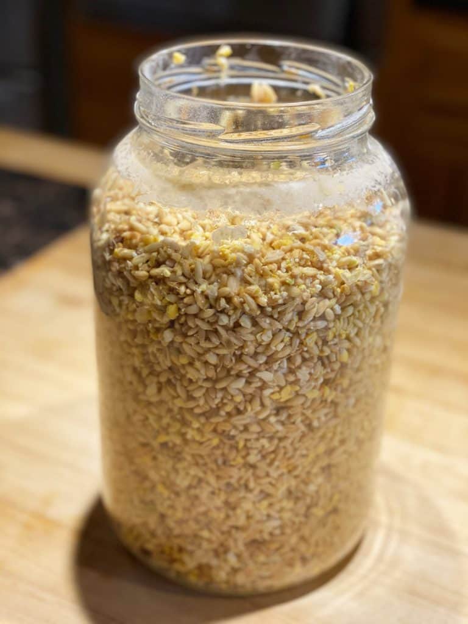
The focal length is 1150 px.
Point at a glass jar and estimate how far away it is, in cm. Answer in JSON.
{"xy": [245, 311], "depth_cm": 46.5}
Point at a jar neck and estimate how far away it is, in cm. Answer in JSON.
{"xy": [243, 124], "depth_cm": 46.5}
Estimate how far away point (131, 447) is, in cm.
52.2
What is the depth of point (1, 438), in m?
0.631
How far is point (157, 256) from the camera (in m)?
0.474
